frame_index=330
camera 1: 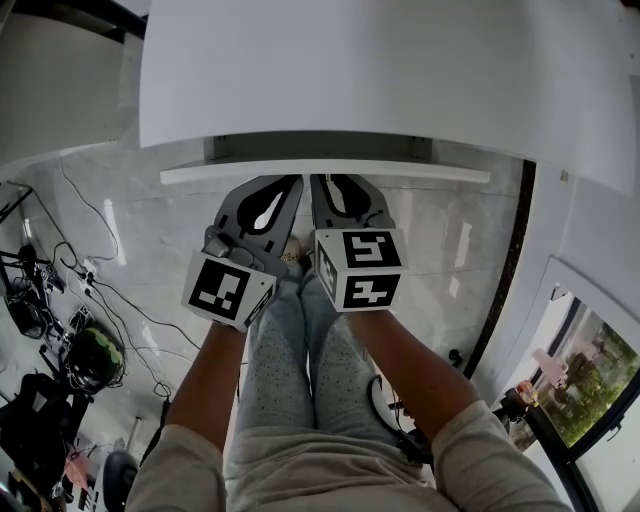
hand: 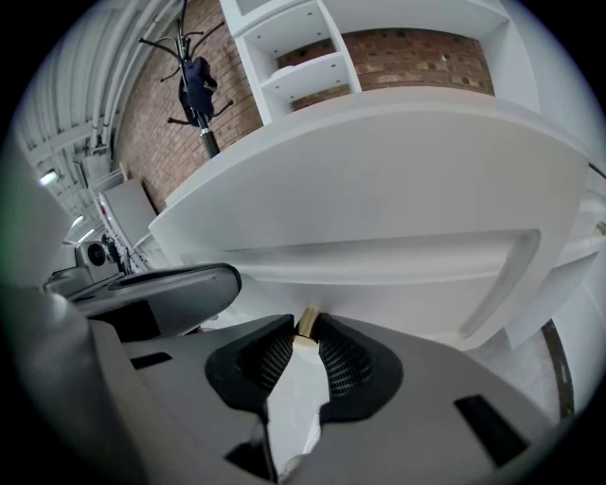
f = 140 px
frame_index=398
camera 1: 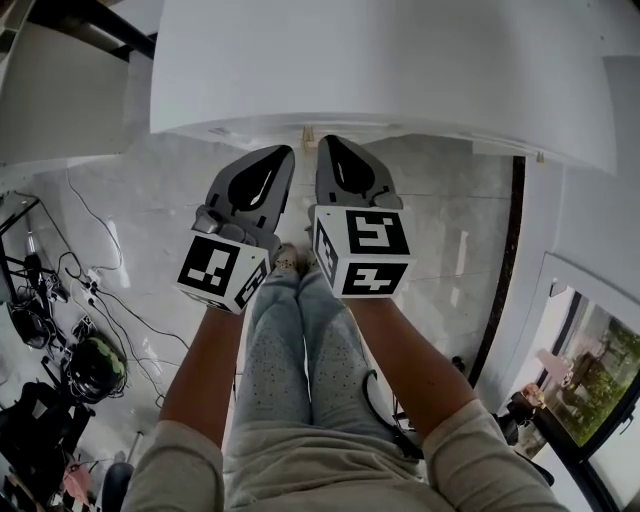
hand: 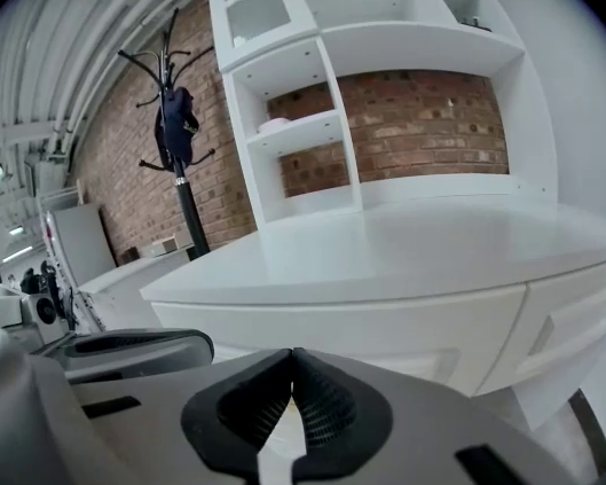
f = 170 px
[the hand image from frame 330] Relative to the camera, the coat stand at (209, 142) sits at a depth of four hundred thirty-one millimetres.
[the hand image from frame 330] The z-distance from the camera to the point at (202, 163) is eight hundred fifty-eight millimetres.
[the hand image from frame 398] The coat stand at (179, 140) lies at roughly four hundred seventy-five millimetres from the camera.
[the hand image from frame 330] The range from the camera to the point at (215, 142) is four hundred forty-seven millimetres.
